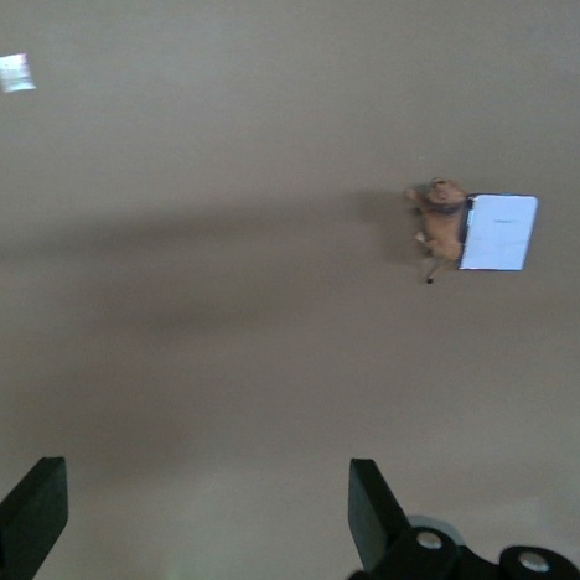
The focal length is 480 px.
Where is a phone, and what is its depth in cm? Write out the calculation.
Position in the image: (498, 219)
Endpoints: (495, 269), (501, 195)
Span in the image = √((501 − 495)² + (269 − 195)²) = 74 px
True span ≈ 8.4 cm
Depth = focal length × true span ÷ span in the image = 480 × 8.4 ÷ 74 = 54.5 cm
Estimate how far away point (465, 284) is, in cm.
55.9
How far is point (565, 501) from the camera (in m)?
0.69
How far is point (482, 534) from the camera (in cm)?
69.3
